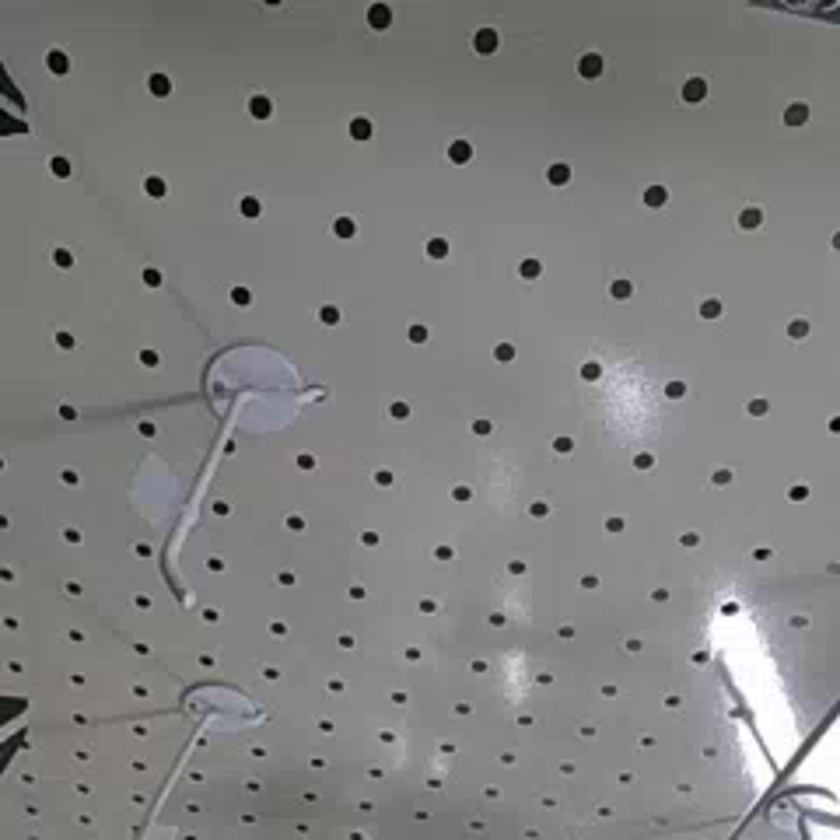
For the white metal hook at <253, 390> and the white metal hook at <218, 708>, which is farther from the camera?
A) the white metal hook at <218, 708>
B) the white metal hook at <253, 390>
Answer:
A
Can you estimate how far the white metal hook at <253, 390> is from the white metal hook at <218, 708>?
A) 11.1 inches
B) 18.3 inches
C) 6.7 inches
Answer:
C
